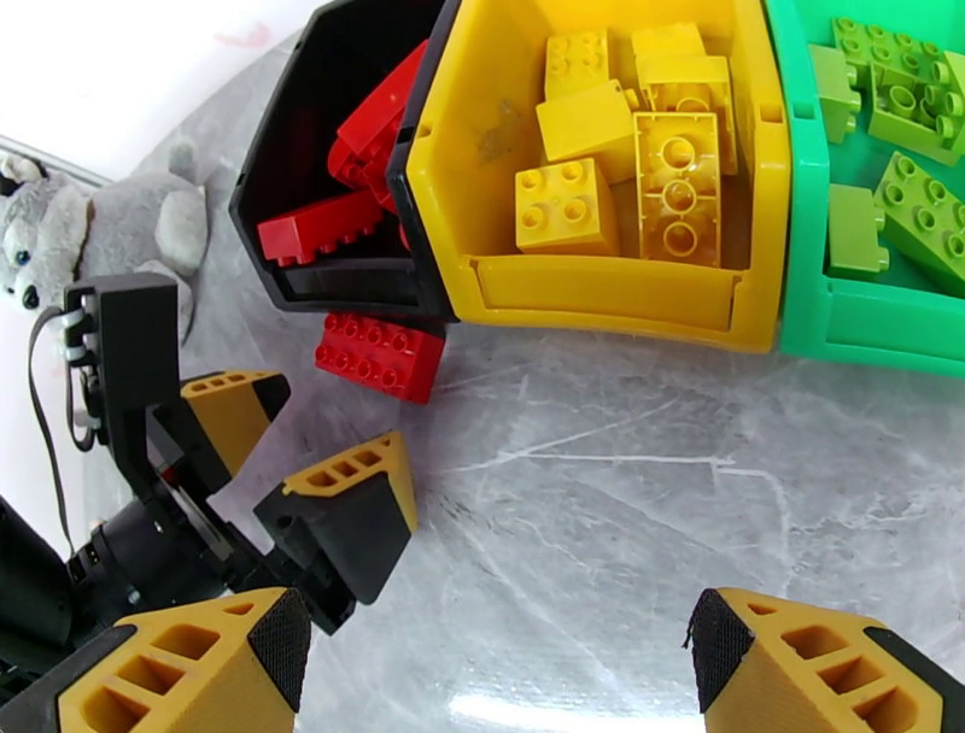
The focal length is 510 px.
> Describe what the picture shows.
Robot grippers are over a scratched grey table where toy bricks are sorted by colour into three bins, with one red brick lying outside them and a plush animal off to the side.
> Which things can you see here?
I can see black, yellow and green bins, red, yellow and green toy bricks, a grey plush animal, and black and orange robot grippers.
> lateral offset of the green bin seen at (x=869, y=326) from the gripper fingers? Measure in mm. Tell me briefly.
Laterally, the green bin seen at (x=869, y=326) lies away from the gripper tips by 111mm right.
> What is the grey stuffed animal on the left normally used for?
It is normally used as a soft toy for playing with or cuddling.
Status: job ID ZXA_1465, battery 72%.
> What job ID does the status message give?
The job ID is ZXA_1465.
